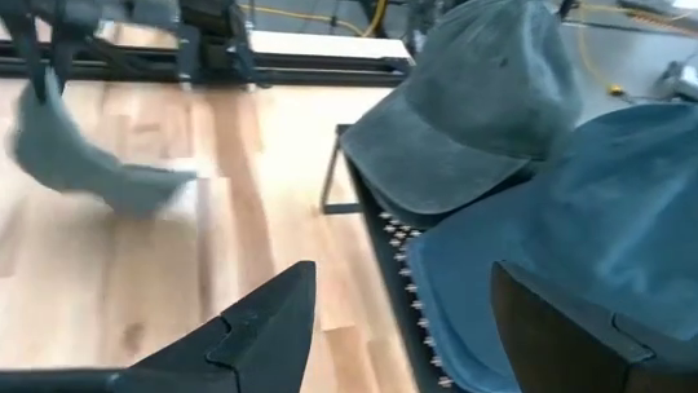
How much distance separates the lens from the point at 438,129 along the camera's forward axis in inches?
15.64

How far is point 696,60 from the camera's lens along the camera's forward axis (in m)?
3.016

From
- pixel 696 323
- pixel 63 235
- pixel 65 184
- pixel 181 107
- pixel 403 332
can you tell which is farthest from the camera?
pixel 181 107

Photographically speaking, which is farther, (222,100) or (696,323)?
(222,100)

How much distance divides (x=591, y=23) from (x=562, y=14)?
2.535 ft

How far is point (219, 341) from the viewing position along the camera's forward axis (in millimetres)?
65

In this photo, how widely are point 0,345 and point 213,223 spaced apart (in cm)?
23.5

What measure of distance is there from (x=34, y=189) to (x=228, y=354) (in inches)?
23.48

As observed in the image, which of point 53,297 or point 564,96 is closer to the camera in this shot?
point 564,96

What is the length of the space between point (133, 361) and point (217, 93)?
453 millimetres

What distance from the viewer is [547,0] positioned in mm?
350

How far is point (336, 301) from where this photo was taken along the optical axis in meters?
0.502

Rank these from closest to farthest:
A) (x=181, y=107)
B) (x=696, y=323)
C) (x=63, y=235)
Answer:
(x=696, y=323) → (x=63, y=235) → (x=181, y=107)

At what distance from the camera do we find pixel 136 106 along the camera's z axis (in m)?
0.663

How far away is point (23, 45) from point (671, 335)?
19.67 inches

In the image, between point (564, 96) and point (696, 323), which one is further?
point (564, 96)

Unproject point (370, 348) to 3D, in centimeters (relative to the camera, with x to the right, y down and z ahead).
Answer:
(2.5, 17.2, 47.0)

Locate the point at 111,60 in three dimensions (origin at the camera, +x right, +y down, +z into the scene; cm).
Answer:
(-36.8, -21.2, 67.0)

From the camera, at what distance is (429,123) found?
15.88 inches

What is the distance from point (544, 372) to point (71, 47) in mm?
414

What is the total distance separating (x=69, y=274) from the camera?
1.525 ft

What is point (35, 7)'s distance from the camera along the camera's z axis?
1.083 ft

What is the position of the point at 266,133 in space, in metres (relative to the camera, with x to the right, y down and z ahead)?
(-0.130, -0.100, 0.678)
